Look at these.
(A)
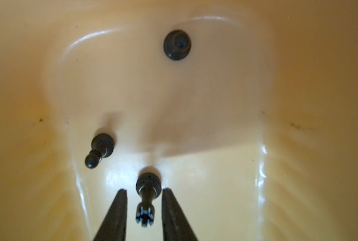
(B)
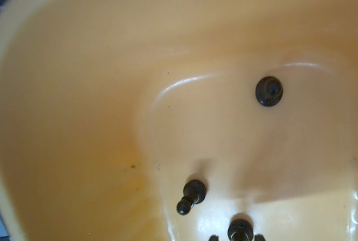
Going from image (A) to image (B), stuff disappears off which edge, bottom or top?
bottom
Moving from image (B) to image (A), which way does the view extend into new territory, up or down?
down
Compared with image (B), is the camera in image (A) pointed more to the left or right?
right
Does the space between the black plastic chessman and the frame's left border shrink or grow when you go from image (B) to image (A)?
shrink
